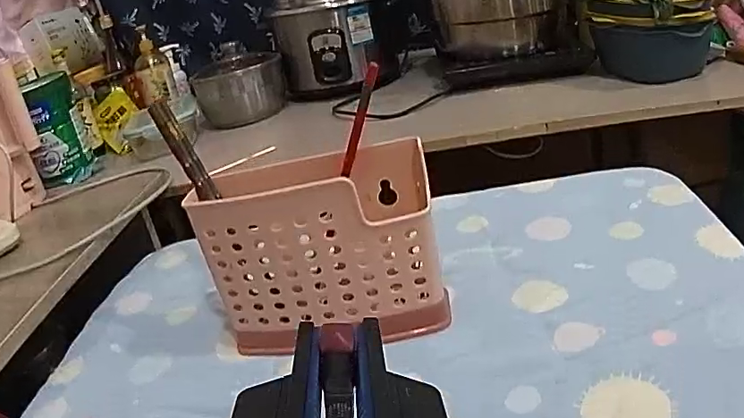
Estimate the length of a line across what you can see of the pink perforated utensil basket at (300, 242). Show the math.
True size ≈ 17.9 cm
Opposite edges: (213, 275), (433, 232)
Size in pixels = √((433 - 213)² + (275 - 232)²) = 224 px
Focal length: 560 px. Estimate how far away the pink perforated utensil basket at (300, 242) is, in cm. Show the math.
Depth = focal length × true size / size in pixels = 560 × 17.9 / 224 = 44.8 cm
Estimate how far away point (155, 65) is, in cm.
118.6
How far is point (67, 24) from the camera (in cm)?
120.6
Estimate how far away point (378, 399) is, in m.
0.091
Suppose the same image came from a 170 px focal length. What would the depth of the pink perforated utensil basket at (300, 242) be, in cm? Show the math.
Depth = focal length × true size / size in pixels = 170 × 17.9 / 224 = 13.6 cm
